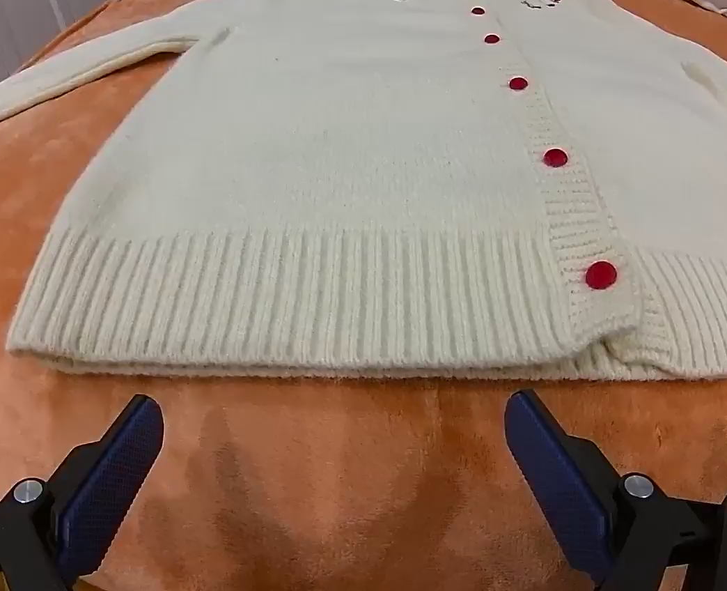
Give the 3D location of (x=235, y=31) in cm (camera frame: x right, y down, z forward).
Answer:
(-11.7, -24.5, 33.5)

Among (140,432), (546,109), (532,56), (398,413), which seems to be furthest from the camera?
(532,56)

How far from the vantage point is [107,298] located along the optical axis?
0.504 feet

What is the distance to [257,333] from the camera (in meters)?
0.148

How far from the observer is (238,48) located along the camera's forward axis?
0.306 m

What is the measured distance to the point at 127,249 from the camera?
0.559 feet

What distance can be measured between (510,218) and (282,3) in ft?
1.255

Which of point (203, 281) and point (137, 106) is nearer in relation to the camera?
point (203, 281)

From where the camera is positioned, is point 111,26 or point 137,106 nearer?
point 137,106

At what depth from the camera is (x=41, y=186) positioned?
0.747ft

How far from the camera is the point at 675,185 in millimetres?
191

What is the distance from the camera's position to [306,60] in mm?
284

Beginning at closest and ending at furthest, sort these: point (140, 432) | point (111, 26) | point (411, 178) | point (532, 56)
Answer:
point (140, 432) < point (411, 178) < point (532, 56) < point (111, 26)

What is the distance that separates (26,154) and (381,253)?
308mm

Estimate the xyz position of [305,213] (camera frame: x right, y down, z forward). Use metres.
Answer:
(-0.025, -0.035, 0.184)

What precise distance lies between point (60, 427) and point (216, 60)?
0.951 ft

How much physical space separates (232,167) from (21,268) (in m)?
0.134

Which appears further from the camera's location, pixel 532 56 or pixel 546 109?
pixel 532 56

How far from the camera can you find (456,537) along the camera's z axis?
0.117m

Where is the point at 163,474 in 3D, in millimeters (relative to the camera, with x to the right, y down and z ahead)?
(-68, 63, 130)

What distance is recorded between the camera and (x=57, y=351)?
0.432 feet

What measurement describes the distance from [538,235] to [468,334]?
5.9 cm

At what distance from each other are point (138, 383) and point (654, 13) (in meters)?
0.806
